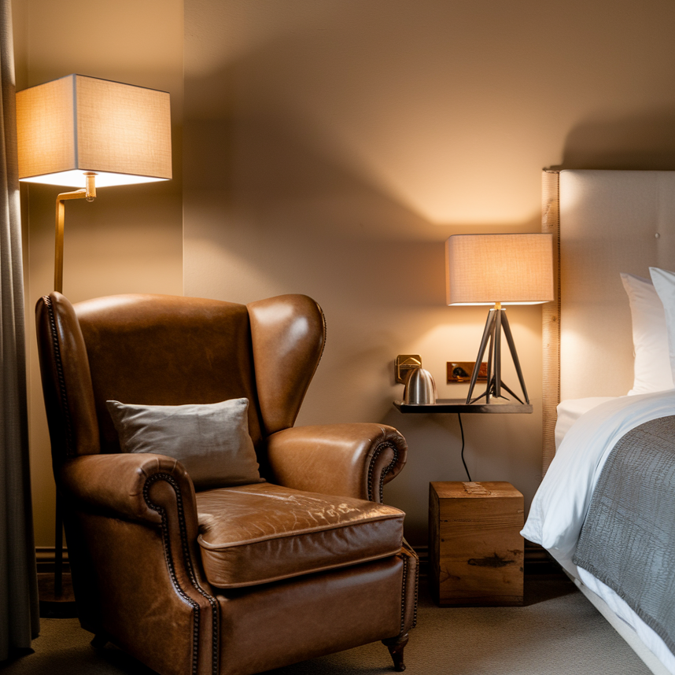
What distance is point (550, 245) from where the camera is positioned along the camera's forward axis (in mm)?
2644

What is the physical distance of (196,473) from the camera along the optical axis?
2.15 meters

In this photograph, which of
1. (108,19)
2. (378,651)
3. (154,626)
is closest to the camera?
(154,626)

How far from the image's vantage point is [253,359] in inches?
102

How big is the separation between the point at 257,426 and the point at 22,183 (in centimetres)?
136

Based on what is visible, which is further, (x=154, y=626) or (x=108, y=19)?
(x=108, y=19)

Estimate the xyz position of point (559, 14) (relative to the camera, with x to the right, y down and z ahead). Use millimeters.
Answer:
(915, -1329, 2949)

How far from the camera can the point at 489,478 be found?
296 centimetres

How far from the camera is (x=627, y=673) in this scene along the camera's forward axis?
1.99 m

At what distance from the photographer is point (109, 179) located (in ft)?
8.39

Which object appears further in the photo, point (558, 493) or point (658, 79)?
point (658, 79)

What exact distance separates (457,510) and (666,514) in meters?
1.05

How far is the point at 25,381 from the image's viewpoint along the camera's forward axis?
221 cm

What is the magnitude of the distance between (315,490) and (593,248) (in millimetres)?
1539

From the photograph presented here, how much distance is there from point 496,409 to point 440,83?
1.35 metres

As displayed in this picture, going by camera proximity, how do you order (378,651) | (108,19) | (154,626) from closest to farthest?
1. (154,626)
2. (378,651)
3. (108,19)

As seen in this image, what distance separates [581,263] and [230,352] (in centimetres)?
145

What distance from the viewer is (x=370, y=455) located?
6.81 ft

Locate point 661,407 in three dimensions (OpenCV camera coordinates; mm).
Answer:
(890, 194, 1960)

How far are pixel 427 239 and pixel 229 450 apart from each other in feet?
4.14

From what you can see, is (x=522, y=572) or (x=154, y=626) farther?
(x=522, y=572)

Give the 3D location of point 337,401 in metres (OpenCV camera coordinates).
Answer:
(0.00, 0.26, 2.91)

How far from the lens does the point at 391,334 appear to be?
9.60 feet
